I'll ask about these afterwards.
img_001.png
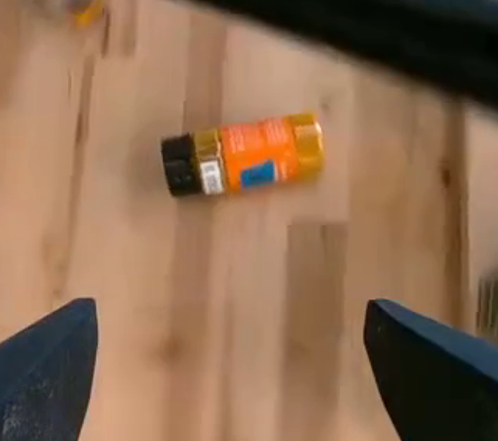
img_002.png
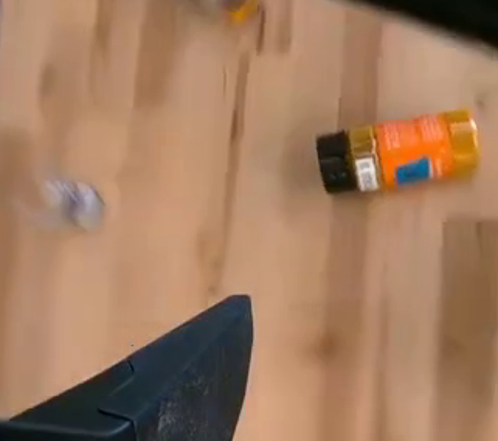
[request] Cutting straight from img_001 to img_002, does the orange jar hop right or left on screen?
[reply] right
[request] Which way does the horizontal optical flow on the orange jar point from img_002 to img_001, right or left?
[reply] left
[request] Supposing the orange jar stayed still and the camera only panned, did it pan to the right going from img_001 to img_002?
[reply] no
